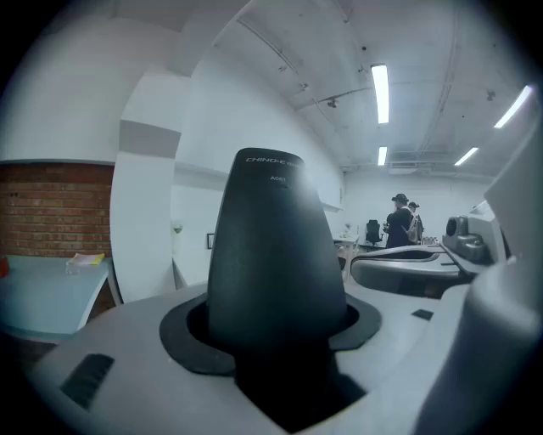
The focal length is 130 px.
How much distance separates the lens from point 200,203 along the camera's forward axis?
42.26 inches

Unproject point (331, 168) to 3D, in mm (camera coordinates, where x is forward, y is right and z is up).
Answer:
(3319, 1662, 1344)

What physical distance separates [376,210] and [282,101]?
453.7 cm

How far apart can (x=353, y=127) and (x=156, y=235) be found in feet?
12.436

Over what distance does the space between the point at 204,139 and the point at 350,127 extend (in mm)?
3119

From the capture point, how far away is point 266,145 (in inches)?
56.61

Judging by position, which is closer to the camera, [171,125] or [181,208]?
[171,125]

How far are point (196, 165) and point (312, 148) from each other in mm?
2320

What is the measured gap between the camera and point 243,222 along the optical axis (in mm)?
83

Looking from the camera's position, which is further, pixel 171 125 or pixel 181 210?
pixel 181 210

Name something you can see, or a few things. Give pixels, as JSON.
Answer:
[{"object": "telephone", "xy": [468, 244]}]

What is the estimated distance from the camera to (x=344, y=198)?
4559mm

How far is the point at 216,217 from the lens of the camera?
1.202 metres

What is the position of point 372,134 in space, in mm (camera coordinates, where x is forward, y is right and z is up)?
(2364, 2452, 2011)

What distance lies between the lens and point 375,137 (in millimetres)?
2412

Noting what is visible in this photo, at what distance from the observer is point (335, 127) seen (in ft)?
7.926

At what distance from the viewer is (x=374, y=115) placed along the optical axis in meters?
1.782

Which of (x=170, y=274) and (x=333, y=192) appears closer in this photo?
(x=170, y=274)
